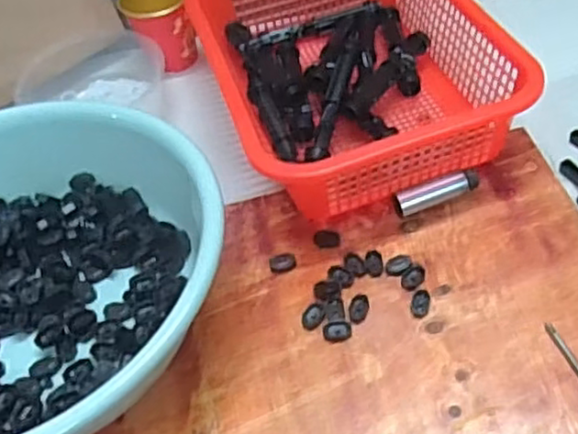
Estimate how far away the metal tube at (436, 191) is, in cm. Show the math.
Endpoints: (395, 207), (479, 179)
Actual size ≈ 7.7 cm
Size in the image = √((479 − 395)² + (207 − 179)²) = 89 px
Focal length ≈ 670 px
Depth = focal length × actual size ÷ size in the image = 670 × 7.7 ÷ 89 = 58.0 cm
